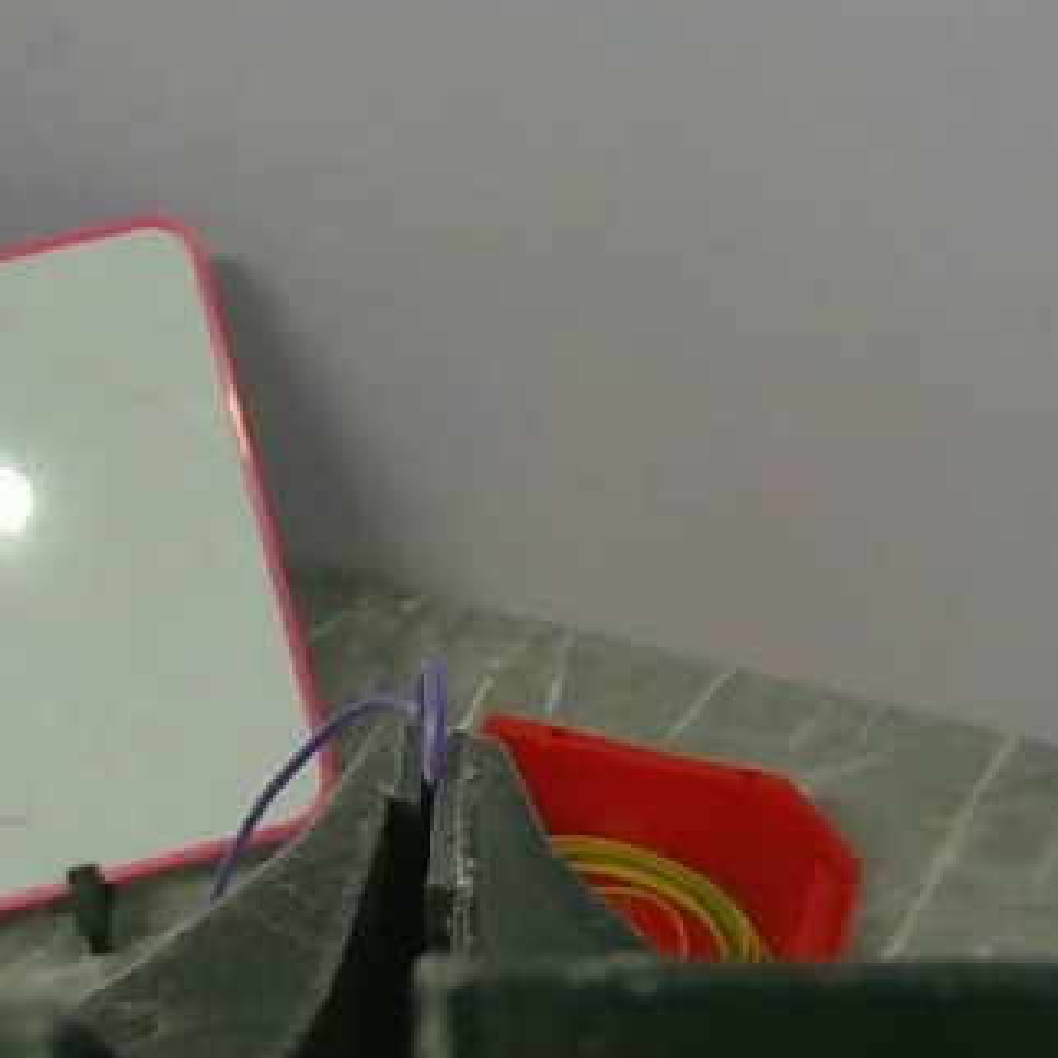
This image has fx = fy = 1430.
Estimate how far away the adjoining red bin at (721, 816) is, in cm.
63.8
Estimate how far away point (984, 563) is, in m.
0.680
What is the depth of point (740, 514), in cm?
71.1
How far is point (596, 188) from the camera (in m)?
0.621
